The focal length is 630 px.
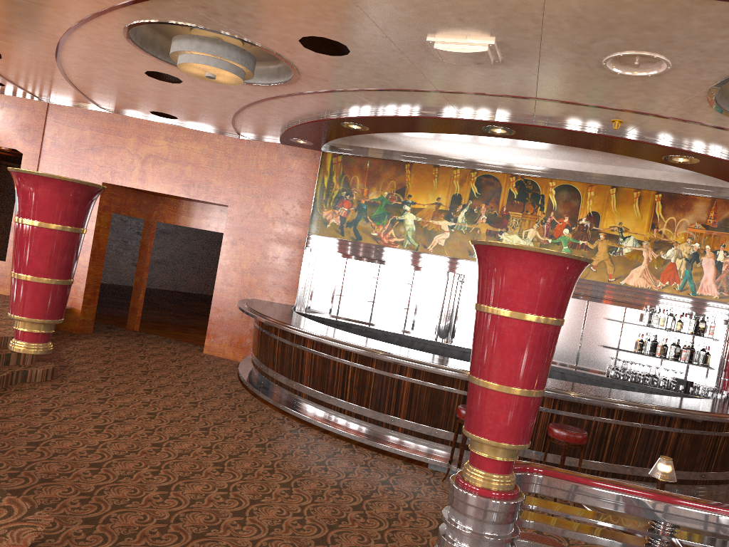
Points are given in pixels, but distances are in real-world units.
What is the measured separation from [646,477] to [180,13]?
6.10 meters

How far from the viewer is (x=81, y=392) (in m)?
6.79

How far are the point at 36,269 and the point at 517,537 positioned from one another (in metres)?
2.11

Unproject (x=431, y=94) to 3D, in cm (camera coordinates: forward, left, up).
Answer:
(605, -64, 180)

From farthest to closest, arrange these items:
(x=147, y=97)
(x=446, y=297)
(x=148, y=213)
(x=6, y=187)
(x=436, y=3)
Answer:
(x=6, y=187), (x=148, y=213), (x=446, y=297), (x=147, y=97), (x=436, y=3)

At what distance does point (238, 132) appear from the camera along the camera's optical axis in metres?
9.98

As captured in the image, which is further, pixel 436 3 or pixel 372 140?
pixel 372 140

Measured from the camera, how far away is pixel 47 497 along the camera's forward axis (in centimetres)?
419

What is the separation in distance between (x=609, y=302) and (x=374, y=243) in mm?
3503

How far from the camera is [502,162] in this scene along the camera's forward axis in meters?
9.10

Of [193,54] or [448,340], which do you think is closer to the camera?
[193,54]

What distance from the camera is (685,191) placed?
8.31m

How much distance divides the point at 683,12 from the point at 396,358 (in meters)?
3.85

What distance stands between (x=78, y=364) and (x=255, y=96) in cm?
406

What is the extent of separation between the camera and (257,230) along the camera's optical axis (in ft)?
33.2

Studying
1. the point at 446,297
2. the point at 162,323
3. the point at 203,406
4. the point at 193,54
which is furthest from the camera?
the point at 162,323

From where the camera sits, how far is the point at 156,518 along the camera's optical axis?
164 inches

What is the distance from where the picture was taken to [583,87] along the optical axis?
5.11 meters

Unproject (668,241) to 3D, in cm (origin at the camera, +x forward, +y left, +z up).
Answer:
(842, -405, 54)

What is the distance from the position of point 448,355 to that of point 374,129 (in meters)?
3.39

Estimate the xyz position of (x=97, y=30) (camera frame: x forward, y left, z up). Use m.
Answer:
(5.92, 2.51, 2.36)

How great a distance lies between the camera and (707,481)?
21.8 ft

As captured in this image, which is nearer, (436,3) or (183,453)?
(436,3)
